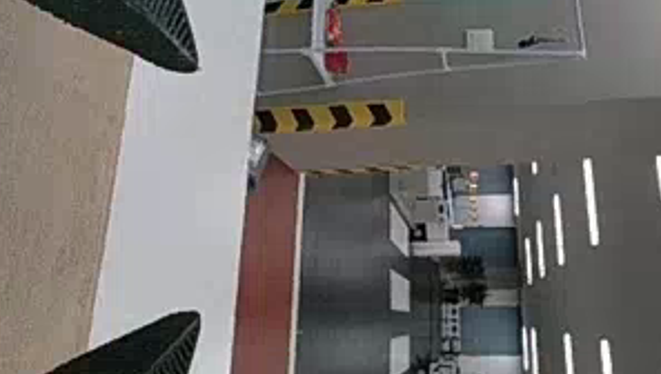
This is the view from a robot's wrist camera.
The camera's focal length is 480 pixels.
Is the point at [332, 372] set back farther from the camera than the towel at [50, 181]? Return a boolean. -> true
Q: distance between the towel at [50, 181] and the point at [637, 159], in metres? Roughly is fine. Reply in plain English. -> I get 5.0m.
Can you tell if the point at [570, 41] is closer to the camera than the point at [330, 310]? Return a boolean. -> true
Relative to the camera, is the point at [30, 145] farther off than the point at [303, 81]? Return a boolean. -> false
